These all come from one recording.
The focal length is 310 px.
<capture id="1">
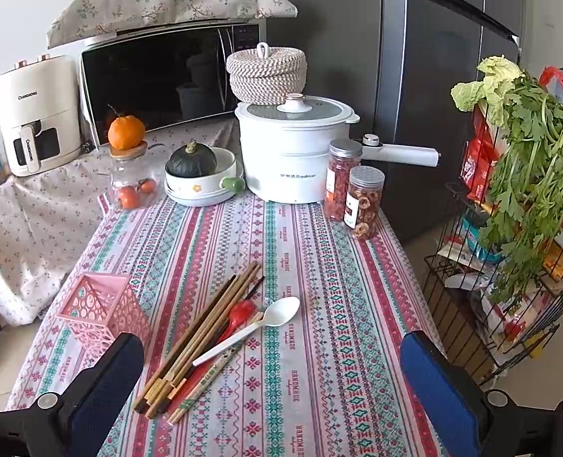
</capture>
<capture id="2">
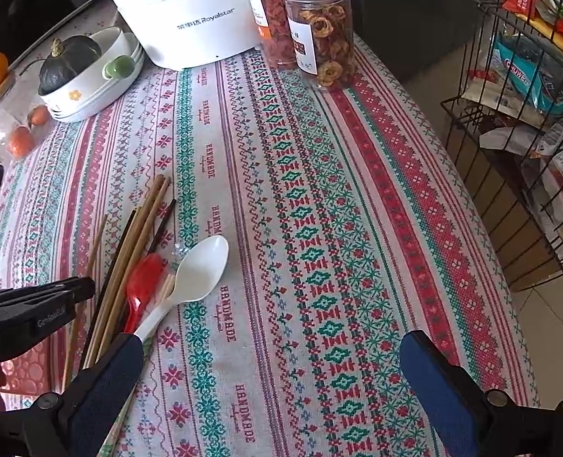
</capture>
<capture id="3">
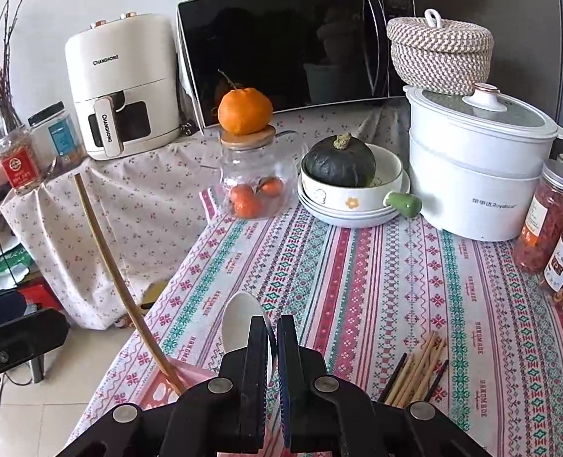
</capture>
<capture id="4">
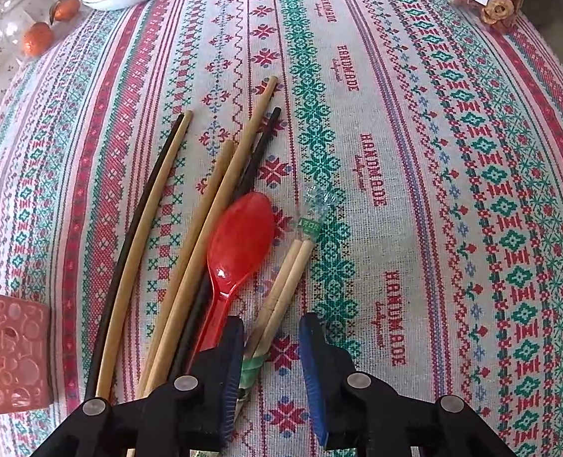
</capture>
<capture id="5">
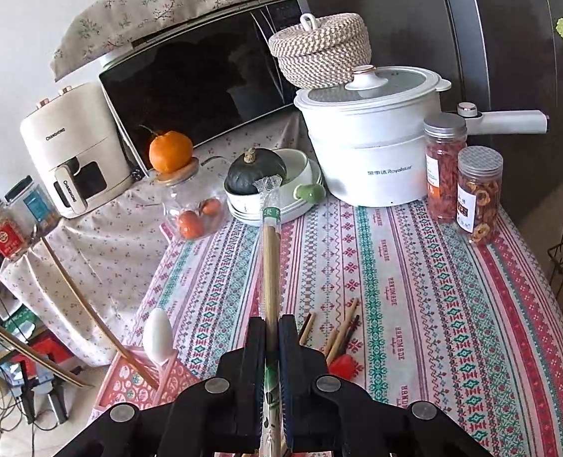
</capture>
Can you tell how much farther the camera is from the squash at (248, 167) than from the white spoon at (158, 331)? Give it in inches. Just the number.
9.9
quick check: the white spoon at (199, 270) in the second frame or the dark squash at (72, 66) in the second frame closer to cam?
white spoon
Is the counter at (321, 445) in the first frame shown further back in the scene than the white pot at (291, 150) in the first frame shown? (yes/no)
No.
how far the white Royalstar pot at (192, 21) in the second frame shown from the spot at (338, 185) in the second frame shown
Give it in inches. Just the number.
9.5
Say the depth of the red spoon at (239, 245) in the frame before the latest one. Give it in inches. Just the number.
5.1
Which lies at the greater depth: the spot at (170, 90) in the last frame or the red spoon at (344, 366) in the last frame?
spot at (170, 90) in the last frame
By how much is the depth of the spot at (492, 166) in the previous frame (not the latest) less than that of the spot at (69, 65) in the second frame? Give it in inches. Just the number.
6.2
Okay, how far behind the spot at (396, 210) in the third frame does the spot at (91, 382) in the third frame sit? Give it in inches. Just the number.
7.8
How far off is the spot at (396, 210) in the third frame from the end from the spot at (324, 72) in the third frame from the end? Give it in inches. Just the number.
12.2
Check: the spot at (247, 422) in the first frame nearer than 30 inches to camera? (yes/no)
Yes.
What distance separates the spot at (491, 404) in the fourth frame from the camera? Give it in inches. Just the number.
3.8
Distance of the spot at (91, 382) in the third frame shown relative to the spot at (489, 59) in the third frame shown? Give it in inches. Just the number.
40.1
